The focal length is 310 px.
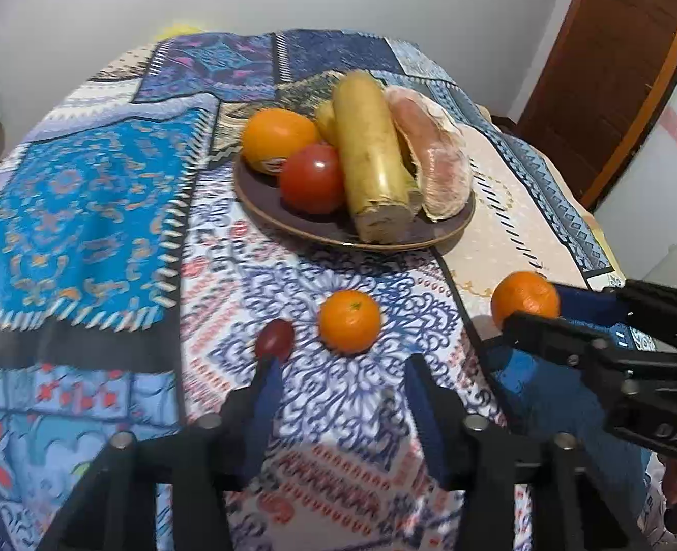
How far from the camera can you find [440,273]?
20.2 centimetres

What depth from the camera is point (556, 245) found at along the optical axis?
0.25m

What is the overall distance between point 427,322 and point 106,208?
0.24 m

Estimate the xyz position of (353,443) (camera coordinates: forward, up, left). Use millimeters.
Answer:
(134, -80, -7)

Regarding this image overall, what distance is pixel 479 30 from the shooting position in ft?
3.87

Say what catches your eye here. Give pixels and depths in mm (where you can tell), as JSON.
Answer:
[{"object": "small dark red fruit", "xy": [274, 338], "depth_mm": 152}, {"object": "red tomato", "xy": [316, 186], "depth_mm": 187}, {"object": "bright patchwork cloth", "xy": [79, 198]}, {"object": "long yellow fruit", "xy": [370, 157], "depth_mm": 160}, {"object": "round dark plate", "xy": [292, 213], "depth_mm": 205}]

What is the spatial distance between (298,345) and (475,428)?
11.0 centimetres

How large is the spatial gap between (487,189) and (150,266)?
0.990 feet

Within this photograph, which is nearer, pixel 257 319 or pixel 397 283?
pixel 257 319

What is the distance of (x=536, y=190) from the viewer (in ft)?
0.99

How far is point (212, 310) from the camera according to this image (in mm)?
165

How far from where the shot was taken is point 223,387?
143 mm

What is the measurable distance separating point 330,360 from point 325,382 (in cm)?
1.3

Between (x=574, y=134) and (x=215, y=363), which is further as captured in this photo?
(x=574, y=134)

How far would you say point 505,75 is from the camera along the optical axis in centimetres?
149.9

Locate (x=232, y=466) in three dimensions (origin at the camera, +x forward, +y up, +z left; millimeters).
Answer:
(63, -47, 26)

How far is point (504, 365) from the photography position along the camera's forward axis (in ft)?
0.55

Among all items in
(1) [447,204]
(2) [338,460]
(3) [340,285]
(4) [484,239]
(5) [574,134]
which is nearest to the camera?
(2) [338,460]
